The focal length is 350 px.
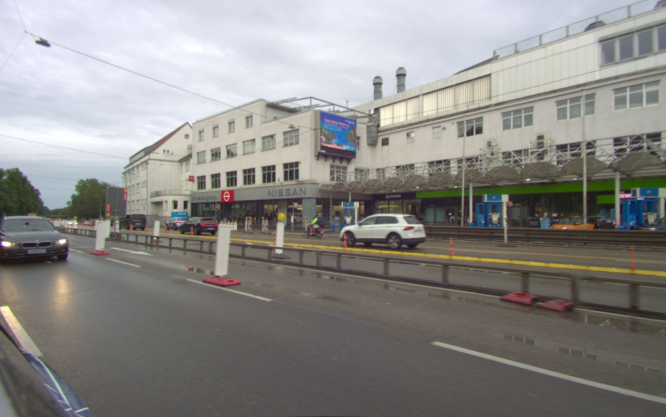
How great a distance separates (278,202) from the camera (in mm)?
48128

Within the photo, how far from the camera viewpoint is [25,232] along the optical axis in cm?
1159

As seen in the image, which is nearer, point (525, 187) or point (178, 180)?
point (525, 187)

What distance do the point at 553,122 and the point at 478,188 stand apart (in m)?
8.61

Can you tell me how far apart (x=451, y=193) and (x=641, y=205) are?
17.2m

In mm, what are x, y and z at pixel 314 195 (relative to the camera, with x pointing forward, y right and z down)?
(39670, -1503, -1293)

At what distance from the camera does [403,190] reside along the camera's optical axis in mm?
39974

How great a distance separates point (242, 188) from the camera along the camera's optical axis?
158 ft

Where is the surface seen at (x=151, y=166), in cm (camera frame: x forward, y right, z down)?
(7172, -3663, -820)

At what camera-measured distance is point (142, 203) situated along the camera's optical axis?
77.0 m

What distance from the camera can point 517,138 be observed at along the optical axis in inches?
1312

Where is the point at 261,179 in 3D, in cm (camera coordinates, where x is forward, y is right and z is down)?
(4565, -874, -352)

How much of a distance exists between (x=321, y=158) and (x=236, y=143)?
1544 centimetres

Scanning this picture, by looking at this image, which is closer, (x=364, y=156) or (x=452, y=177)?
(x=452, y=177)

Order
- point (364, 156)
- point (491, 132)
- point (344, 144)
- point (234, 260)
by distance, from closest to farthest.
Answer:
point (234, 260)
point (491, 132)
point (344, 144)
point (364, 156)

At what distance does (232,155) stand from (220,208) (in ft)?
39.5

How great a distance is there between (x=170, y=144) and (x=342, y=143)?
4838 cm

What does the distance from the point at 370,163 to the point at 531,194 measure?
20.0 metres

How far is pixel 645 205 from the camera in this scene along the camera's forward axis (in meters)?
21.7

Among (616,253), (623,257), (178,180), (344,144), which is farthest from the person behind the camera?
(178,180)

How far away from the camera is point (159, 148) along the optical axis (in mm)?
72687

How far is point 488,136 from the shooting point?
35398mm

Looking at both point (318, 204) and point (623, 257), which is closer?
point (623, 257)
